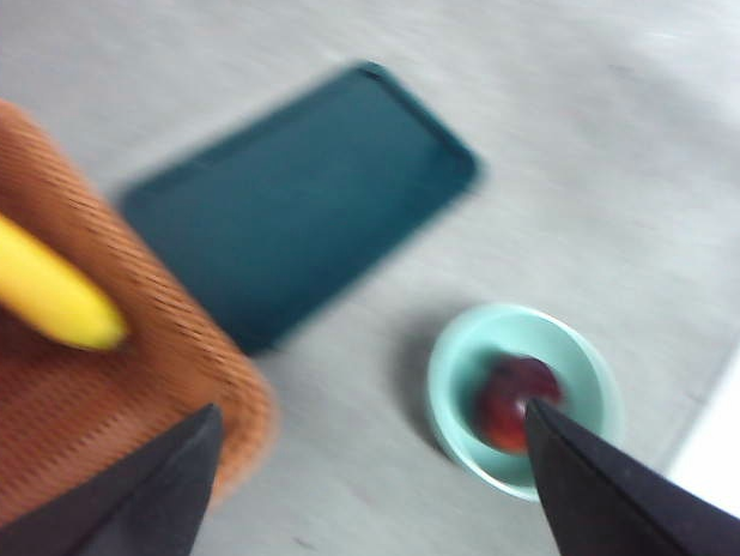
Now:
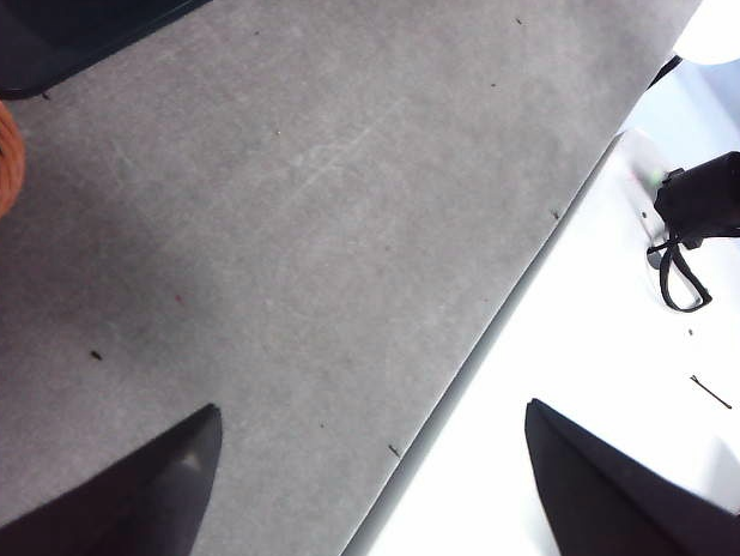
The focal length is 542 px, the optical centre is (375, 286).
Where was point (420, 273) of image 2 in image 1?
hidden
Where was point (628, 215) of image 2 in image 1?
out of view
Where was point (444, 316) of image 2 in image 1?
hidden
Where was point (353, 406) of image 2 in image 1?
out of view
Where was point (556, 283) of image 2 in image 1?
[707, 471]
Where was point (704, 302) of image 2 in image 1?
out of view
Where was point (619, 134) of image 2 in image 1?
out of view
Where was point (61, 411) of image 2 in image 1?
out of view
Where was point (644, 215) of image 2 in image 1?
out of view
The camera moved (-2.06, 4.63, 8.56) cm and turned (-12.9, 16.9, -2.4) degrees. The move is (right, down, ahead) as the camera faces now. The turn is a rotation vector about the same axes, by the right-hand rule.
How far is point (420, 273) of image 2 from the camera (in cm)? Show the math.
Match in image 1: hidden, so can't triangulate
Depth: about 33.8 cm
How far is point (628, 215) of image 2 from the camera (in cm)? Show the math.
Match in image 1: out of view, so can't triangulate
Depth: about 45.5 cm
